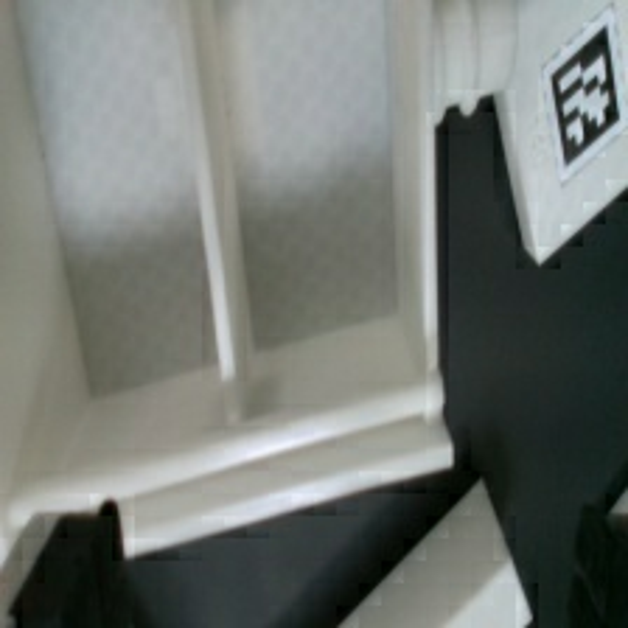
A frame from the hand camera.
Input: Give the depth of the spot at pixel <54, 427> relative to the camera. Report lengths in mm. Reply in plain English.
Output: That's 151 millimetres.
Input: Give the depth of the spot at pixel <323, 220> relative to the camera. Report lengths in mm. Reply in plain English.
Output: That's 166 millimetres.
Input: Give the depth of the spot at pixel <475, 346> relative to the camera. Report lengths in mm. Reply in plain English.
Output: That's 183 millimetres.
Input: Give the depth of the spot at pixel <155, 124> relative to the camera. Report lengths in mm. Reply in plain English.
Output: That's 155 millimetres.
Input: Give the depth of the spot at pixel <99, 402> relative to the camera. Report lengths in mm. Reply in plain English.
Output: That's 172 millimetres.
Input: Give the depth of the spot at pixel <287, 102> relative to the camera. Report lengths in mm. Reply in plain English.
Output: That's 157 millimetres.
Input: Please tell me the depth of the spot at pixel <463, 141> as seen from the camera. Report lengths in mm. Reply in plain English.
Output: It's about 165 millimetres away.
